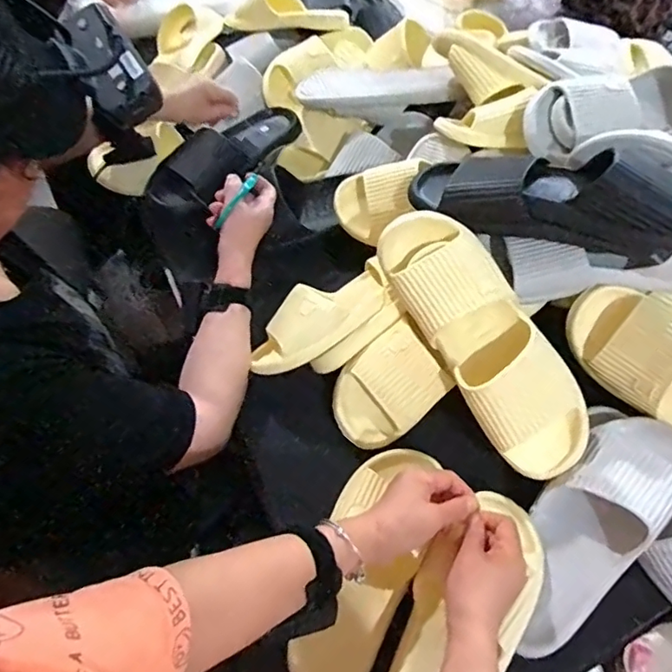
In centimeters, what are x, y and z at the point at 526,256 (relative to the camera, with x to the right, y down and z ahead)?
(21.1, -8.8, 60.2)

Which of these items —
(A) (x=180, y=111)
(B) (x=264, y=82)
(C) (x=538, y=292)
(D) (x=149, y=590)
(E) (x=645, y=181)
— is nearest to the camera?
(D) (x=149, y=590)

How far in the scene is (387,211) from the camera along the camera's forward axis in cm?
68.3

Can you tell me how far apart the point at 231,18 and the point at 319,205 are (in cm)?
48.8

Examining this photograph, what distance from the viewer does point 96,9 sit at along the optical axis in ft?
1.45

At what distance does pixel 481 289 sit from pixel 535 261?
0.08m

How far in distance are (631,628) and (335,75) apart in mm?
860

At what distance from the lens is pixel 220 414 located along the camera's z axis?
623 mm

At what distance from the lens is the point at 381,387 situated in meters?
0.62

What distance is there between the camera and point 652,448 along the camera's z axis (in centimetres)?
55.9

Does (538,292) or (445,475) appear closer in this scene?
(445,475)

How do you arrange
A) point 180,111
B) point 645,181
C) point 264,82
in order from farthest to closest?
point 264,82 → point 180,111 → point 645,181

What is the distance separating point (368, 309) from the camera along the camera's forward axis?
2.080 feet

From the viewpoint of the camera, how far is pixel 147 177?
2.747 feet

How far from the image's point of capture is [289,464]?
2.188 ft

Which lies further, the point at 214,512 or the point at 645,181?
the point at 214,512

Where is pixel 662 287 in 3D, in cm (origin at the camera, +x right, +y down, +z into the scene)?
(36.5, -5.4, 60.6)

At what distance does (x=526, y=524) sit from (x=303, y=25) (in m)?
0.91

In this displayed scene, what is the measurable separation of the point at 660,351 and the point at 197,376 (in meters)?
0.50

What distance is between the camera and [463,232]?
59.2 cm

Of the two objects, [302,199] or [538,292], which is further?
[302,199]

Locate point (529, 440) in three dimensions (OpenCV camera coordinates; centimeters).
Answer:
(19.7, 10.6, 55.2)

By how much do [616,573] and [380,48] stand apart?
0.92 m
